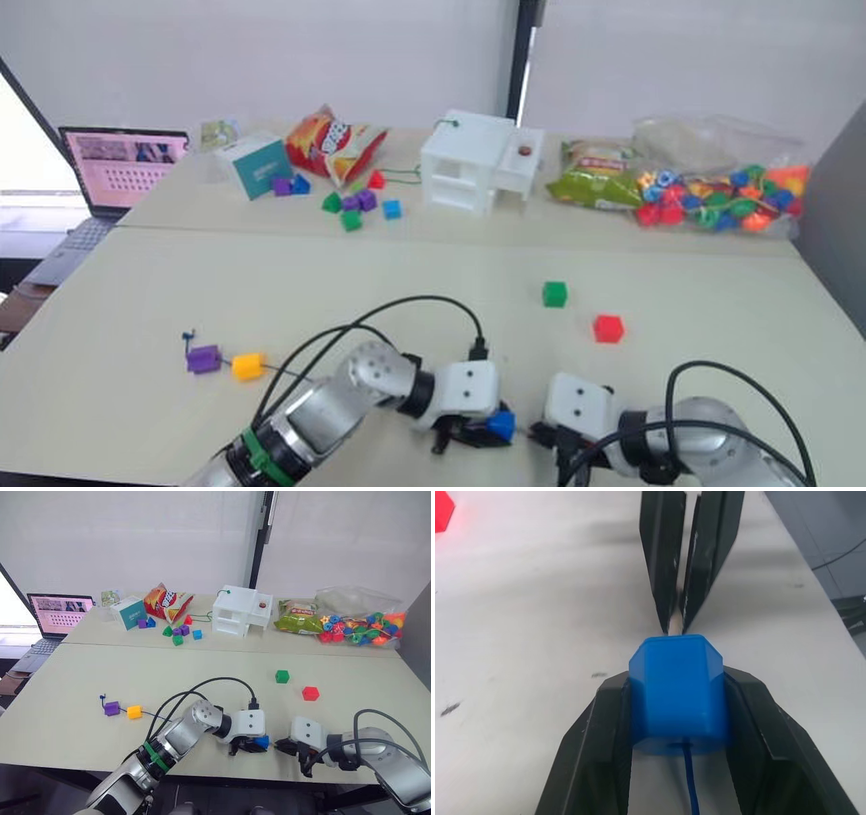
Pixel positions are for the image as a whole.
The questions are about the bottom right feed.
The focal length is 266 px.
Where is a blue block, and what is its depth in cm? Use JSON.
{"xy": [677, 696], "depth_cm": 7.3}
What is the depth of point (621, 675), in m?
0.092
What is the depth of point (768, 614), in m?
0.117
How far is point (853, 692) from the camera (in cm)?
9.7
